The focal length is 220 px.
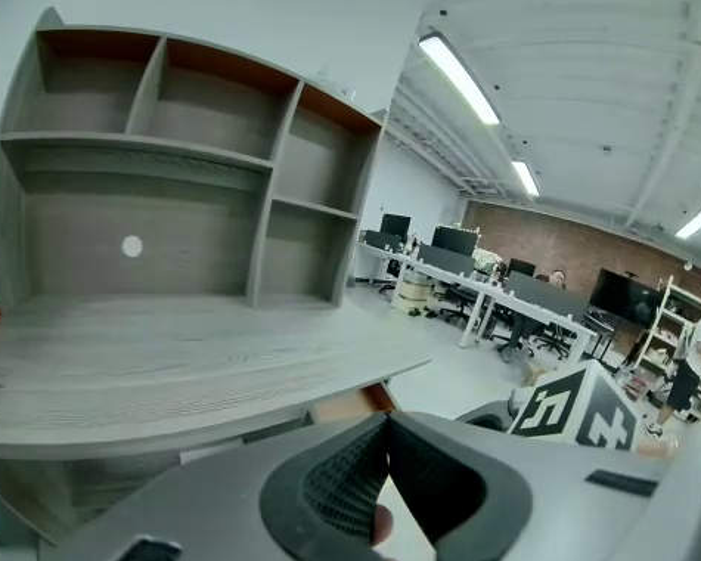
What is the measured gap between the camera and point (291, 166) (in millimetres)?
605

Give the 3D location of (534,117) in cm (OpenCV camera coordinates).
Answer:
(200.8, -195.0, 175.5)

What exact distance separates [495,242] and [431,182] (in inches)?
74.33

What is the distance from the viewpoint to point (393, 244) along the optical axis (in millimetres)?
3178

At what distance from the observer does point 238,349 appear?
374 mm

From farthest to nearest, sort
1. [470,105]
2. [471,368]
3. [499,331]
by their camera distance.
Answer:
1. [499,331]
2. [470,105]
3. [471,368]

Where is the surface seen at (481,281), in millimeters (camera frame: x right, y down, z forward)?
(1644, -15, 2520)

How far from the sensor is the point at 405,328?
2.461 meters

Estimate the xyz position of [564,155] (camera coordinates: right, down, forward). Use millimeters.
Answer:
(2807, -1807, 2042)

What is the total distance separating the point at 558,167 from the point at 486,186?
1.785m

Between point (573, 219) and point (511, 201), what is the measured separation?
4.358ft

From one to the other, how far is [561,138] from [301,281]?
3385 millimetres

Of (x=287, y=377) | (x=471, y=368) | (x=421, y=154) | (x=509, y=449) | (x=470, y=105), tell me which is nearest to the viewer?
(x=509, y=449)

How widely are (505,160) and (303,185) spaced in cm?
389.5

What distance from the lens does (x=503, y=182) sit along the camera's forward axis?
3.530 m

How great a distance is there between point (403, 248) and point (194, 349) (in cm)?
302.6

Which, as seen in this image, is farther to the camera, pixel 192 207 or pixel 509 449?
pixel 192 207

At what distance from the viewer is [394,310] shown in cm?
303.6

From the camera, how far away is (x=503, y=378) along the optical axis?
1.737m

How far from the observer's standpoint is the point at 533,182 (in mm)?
2677

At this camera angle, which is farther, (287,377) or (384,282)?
(384,282)

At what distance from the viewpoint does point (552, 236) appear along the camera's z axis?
3318 millimetres
